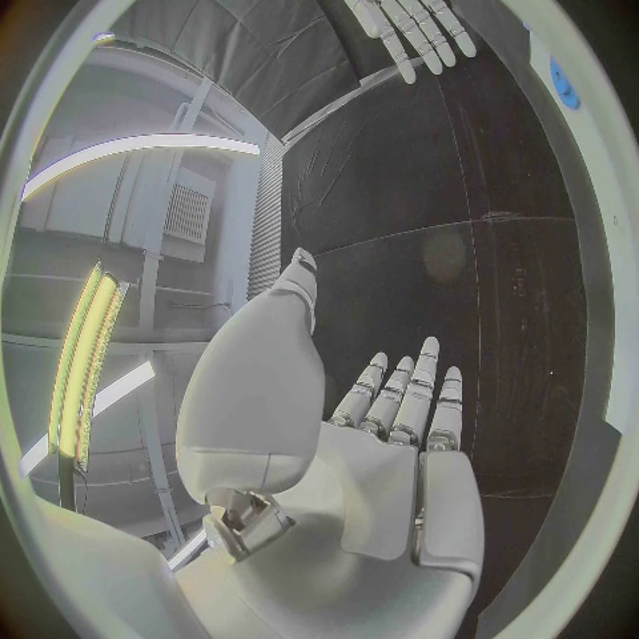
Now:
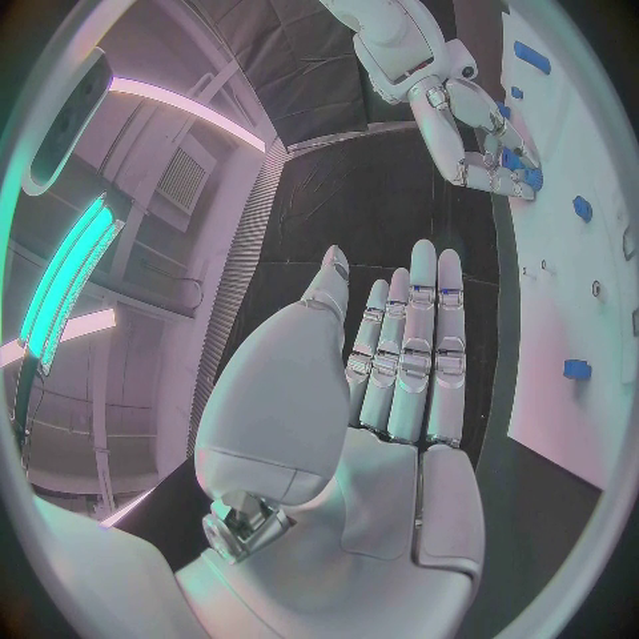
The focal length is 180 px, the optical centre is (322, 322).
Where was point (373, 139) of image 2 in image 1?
[370, 94]
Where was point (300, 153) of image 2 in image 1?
[296, 140]
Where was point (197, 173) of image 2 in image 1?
[200, 201]
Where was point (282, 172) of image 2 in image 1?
[283, 166]
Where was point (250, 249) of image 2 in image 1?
[270, 255]
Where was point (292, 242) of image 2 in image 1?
[311, 234]
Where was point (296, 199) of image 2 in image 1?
[304, 187]
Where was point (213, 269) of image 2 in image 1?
[238, 287]
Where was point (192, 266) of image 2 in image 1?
[217, 291]
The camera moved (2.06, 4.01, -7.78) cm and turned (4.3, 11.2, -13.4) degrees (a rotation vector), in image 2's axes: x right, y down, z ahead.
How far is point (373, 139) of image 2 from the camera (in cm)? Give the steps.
In image 1: (370, 94)
Lens distortion: too large to triangulate
Estimated depth ≈ 88.5 cm
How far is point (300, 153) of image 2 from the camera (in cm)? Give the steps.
In image 1: (296, 140)
Lens distortion: too large to triangulate
Estimated depth ≈ 117.7 cm
